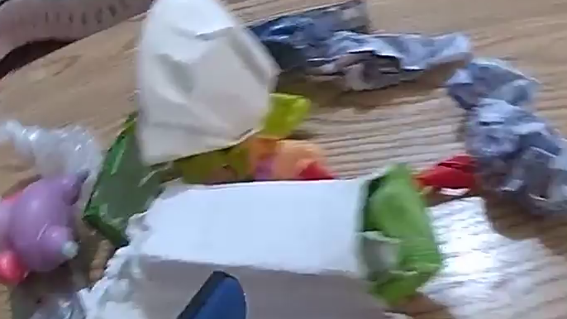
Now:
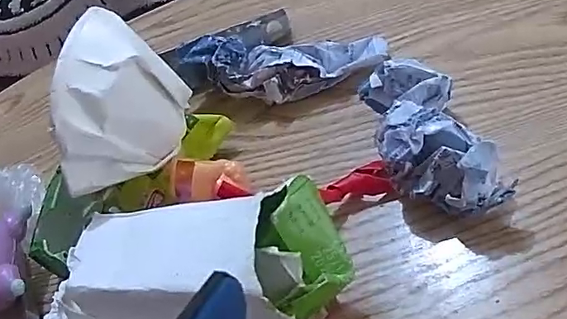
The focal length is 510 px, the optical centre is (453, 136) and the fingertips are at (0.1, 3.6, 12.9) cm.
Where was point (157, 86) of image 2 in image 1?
[246, 61]
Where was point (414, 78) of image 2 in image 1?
[500, 78]
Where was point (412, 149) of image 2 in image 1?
[505, 147]
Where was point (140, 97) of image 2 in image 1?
[229, 71]
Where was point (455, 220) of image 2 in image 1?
[537, 219]
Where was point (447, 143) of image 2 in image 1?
[538, 144]
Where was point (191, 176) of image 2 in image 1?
[275, 154]
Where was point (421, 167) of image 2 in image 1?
[508, 165]
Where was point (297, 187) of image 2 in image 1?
[395, 174]
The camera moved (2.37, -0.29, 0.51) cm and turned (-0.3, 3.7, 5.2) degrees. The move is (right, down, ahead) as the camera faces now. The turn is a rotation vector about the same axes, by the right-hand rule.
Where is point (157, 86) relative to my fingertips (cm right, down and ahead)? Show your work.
In image 1: (246, 61)
Lens distortion: too large to triangulate
Estimated depth ≈ 18.5 cm
Right of the camera ≈ -12.3 cm
Down from the camera ≈ -2.1 cm
Offset = (right, down, depth) - fingertips = (-12.3, -2.1, 18.5) - (0.1, 3.6, 12.9) = (-12.4, -5.7, 5.6) cm
Is that point where the fingertips would close? no
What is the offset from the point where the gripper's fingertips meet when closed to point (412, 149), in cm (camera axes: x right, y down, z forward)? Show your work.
In image 1: (505, 147)
Lens distortion: small
Without the rotation = (505, 147) rotated by (0.3, -3.7, -5.2) degrees = (473, 141)
Shift in x = 473 - 412 = 61 px
Pixels from centre = 473 - 453 = 20 px
Depth = (focal length × move right - pixels from centre × move ahead) / shift = (510 × 2.37 - 20 × 0.51) / 61 = (1208.7 - 10.2) / 61 = 1198.5 / 61 = 19.6 cm
Right of the camera = (x - centre x) × depth / focal length = (412 - 453) × 19.6 / 510 = -1.6 cm
Down from the camera = (y - centre y) × depth / focal length = (149 - 136) × 19.6 / 510 = 0.5 cm
Offset = (right, down, depth) - fingertips = (-1.6, 0.5, 19.6) - (0.1, 3.6, 12.9) = (-1.7, -3.1, 6.7) cm
Is that point where the fingertips would close? no
